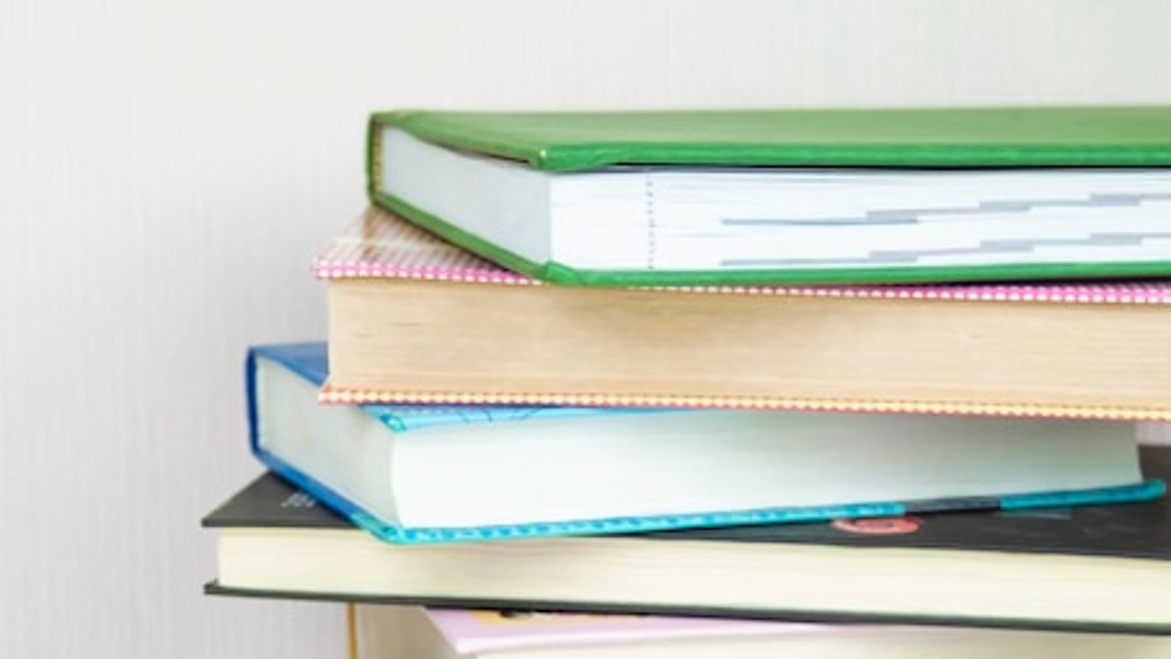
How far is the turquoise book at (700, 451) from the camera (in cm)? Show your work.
Endpoints: (244, 405), (1162, 492)
Real span ≈ 18.1 cm
Span in pixels = √((1162 − 244)² + (492 − 405)²) = 922 px
Focal length ≈ 4260 px
Depth = focal length × real span ÷ span in pixels = 4260 × 18.1 ÷ 922 = 83.6 cm
